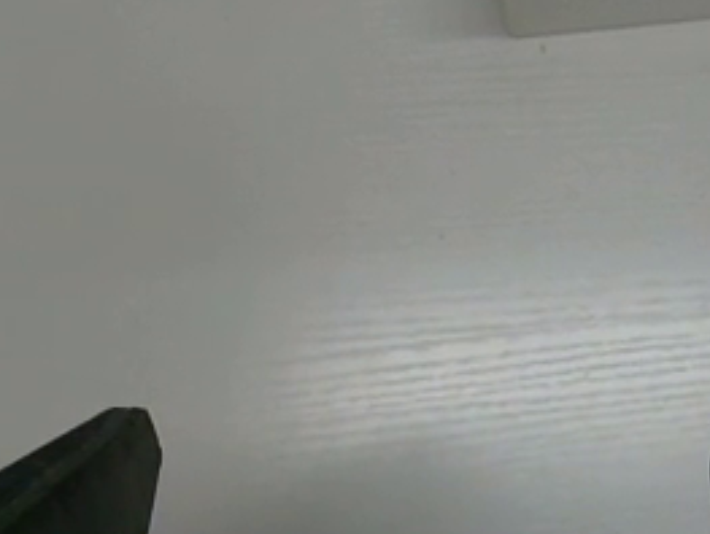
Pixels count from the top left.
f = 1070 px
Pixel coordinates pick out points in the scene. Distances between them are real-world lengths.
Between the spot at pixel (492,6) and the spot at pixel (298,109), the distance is 87 millimeters.
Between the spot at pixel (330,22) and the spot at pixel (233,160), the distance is 66 millimeters.
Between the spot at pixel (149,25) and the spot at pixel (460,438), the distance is 199 millimeters.
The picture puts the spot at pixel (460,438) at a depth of 392 millimeters.
